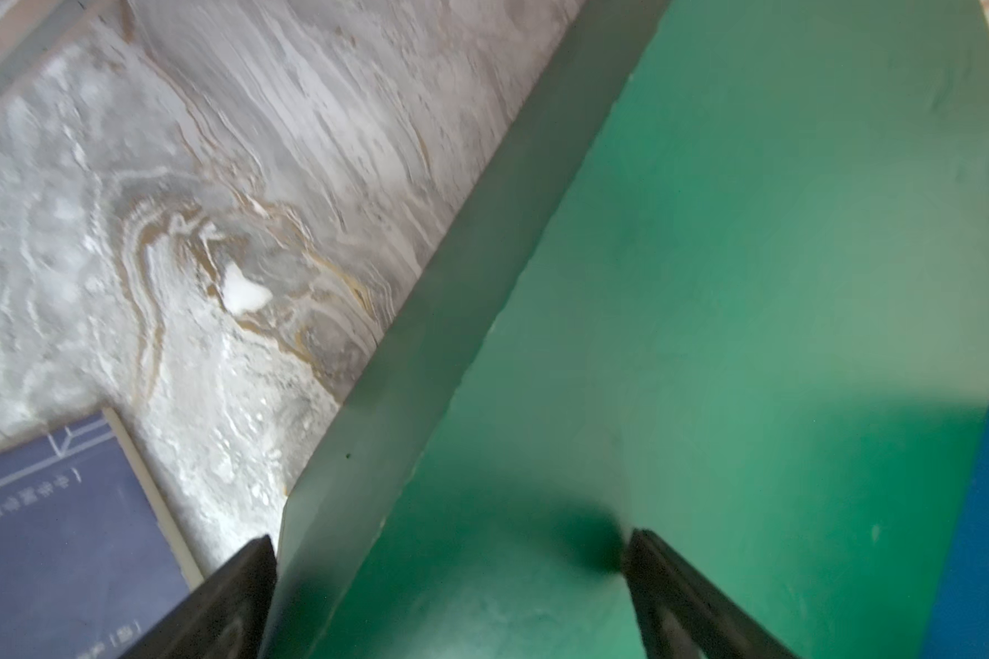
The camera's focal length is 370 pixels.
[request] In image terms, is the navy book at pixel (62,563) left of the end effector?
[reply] yes
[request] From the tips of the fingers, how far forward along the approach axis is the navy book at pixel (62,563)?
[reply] Around 28 millimeters forward.
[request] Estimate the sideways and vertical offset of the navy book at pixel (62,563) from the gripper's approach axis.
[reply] It's 148 millimeters left and 47 millimeters down.
